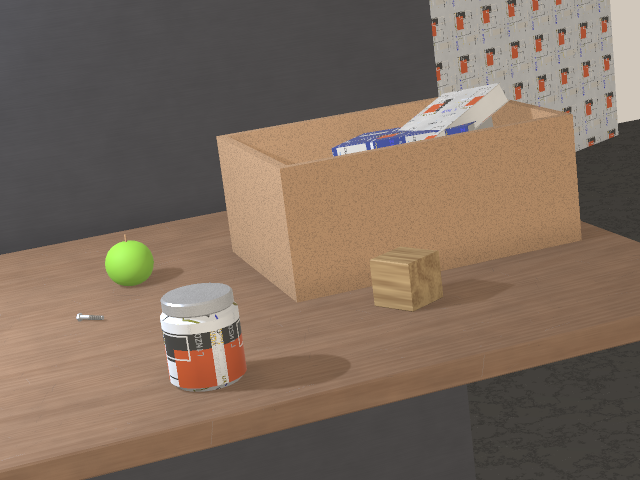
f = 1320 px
Quick one: the block at pixel (406,278) nearer the lens than the spot at (241,422)? Answer: No.
What depth would a depth sensor at the camera report for the jar at pixel (202,337) in metres? Round it. Answer in a sentence. Answer: Relative to the camera, the jar at pixel (202,337) sits at a depth of 1.4 metres.
Given the spot at (411,268) and the spot at (6,139), return the one farther from the camera. Answer in a sentence. Answer: Of the pair the spot at (411,268) and the spot at (6,139), the one farther out is the spot at (6,139).
Please report the distance between the lens and the spot at (46,205). Answer in metres. Round it. Answer in a sentence. Answer: In camera coordinates, the spot at (46,205) has a depth of 2.1 metres.
Could you check which is nearer to the camera, the spot at (34,332) or the spot at (80,190)? Answer in a sentence. Answer: Between the spot at (34,332) and the spot at (80,190), the one more in the foreground is the spot at (34,332).
distance from camera to the spot at (121,83) in metres? Round it. Answer in a sentence. Answer: Looking through the camera, the spot at (121,83) is about 2.1 metres away.
How long would a straight line from the jar at pixel (202,337) to the spot at (34,332) be in metres? Round it. Answer in a sentence. Answer: From the jar at pixel (202,337) to the spot at (34,332) it is 0.4 metres.
